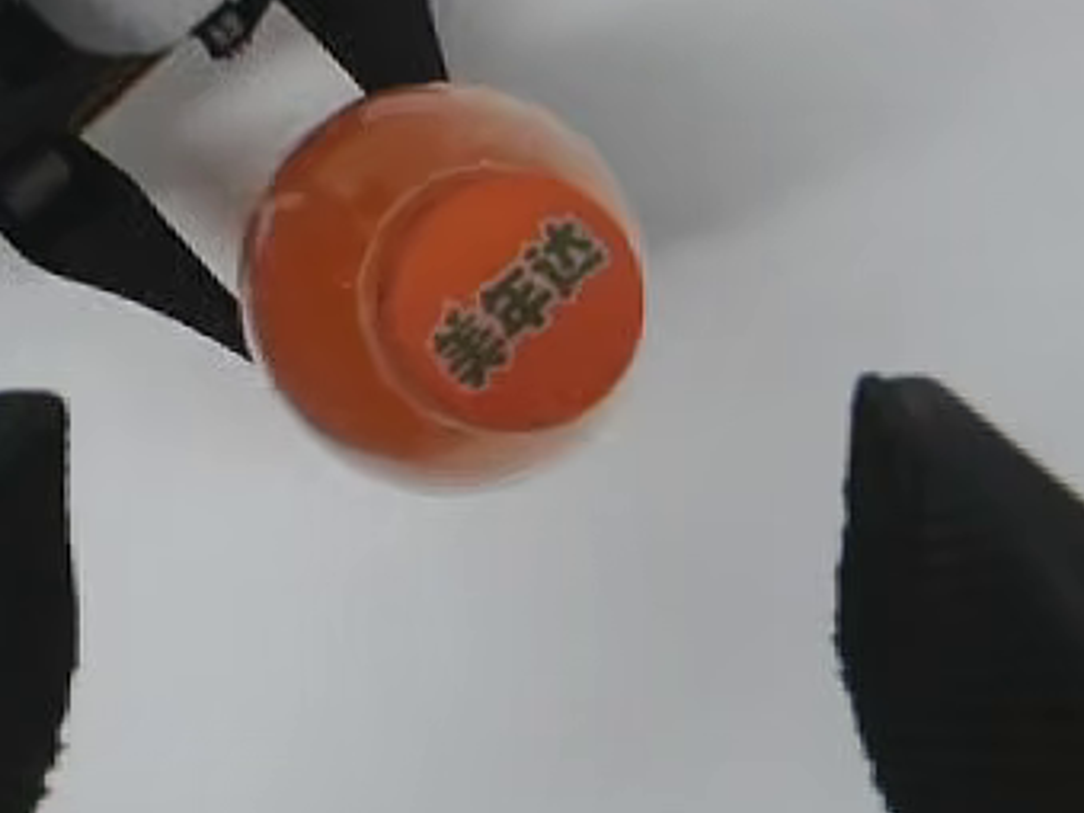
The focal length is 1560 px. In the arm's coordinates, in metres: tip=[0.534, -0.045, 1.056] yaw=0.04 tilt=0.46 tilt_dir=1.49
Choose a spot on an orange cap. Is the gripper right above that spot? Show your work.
Orange cap: pixel (503, 315)
Spot straight below the gripper: (437, 427)
Error right in the image ≈ 0.008 m
Error up in the image ≈ 0.013 m
Image right, in the arm's axes = (cos(yaw), sin(yaw)) = (cos(0.04), sin(0.04)) = (0.999, 0.040)
Image up, in the arm's axes = (-sin(yaw), cos(yaw)) = (-0.040, 0.999)
Move = error right * image right + error up * image up = 0.008 * (0.999, 0.040) + 0.013 * (-0.040, 0.999) = (0.007, 0.013) m
Target = tip + move = (0.534, -0.045) + (0.007, 0.013) = (0.541, -0.032) m
Distance to move = sqrt(0.007^2 + 0.013^2) = 0.015 m
Lined up (within 0.02 m)? 0.015 < 0.02, so yes
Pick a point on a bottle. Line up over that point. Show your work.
Bottle: pixel (439, 244)
Spot straight below the gripper: (437, 427)
Error right in the image ≈ 0.001 m
Error up in the image ≈ 0.020 m
Image right, in the arm's axes = (cos(yaw), sin(yaw)) = (cos(0.04), sin(0.04)) = (0.999, 0.040)
Image up, in the arm's axes = (-sin(yaw), cos(yaw)) = (-0.040, 0.999)
Move = error right * image right + error up * image up = 0.001 * (0.999, 0.040) + 0.020 * (-0.040, 0.999) = (0.000, 0.020) m
Target = tip + move = (0.534, -0.045) + (0.000, 0.020) = (0.534, -0.025) m
Distance to move = sqrt(0.000^2 + 0.020^2) = 0.02000 m
Lined up before the move (within 0.02 m)? 0.02000 >= 0.02, so no
